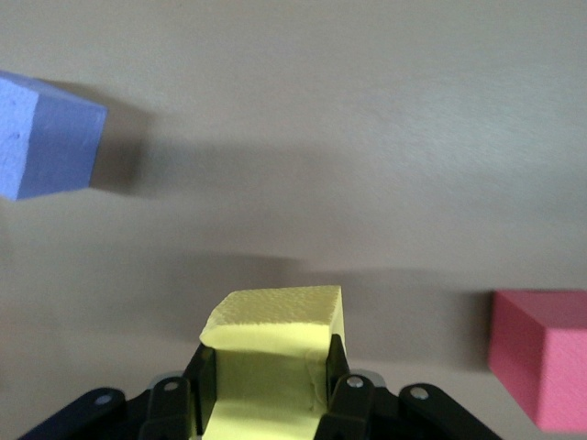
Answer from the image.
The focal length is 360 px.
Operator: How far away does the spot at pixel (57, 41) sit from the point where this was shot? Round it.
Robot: 23 centimetres
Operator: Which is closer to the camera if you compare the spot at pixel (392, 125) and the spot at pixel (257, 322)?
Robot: the spot at pixel (257, 322)
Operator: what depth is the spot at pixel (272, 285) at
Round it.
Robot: 25 centimetres
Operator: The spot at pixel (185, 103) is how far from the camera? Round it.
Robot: 23 centimetres
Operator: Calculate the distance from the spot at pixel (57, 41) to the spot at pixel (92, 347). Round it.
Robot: 22 centimetres
